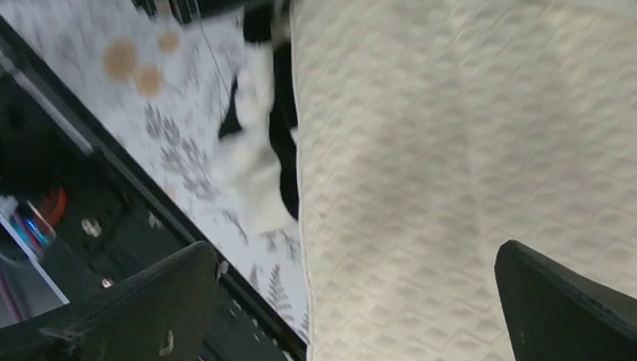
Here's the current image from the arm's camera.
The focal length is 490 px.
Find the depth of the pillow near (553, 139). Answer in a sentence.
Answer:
Measured from the camera, the pillow near (553, 139) is 22.6 cm away.
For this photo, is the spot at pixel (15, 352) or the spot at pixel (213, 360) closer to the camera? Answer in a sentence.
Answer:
Of the spot at pixel (213, 360) and the spot at pixel (15, 352), the one nearer the lens is the spot at pixel (15, 352).
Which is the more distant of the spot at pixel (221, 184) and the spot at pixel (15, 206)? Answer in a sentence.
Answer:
Of the spot at pixel (221, 184) and the spot at pixel (15, 206), the one sitting further away is the spot at pixel (15, 206).
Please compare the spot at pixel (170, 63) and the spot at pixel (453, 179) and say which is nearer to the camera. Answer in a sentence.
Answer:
Of the spot at pixel (170, 63) and the spot at pixel (453, 179), the shallower in depth is the spot at pixel (453, 179).
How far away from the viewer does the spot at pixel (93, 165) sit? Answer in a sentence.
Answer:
In camera coordinates, the spot at pixel (93, 165) has a depth of 46.2 cm.
